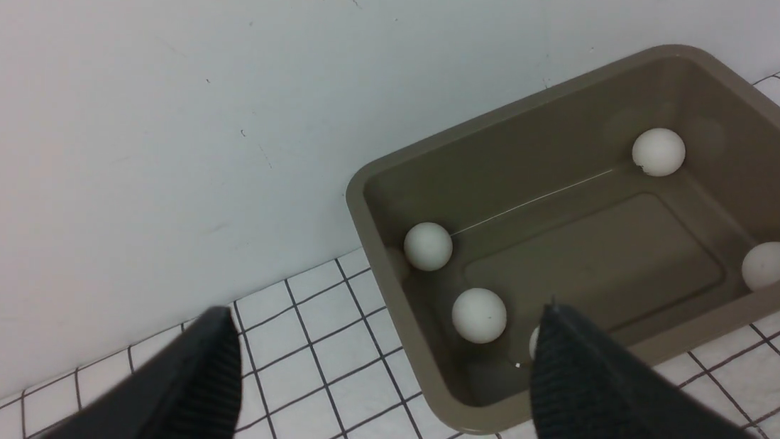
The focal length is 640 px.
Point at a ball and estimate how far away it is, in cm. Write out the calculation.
Pixel: (478, 310)
Edge pixels: (479, 288), (479, 343)
Span in the image = 343 - 288 = 55 px
True span ≈ 3.9 cm
Distance from the camera = focal length · true span / span in the image = 640 · 3.9 / 55 = 45.4 cm
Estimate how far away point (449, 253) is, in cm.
50.7
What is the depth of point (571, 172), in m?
0.542
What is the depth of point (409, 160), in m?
0.480
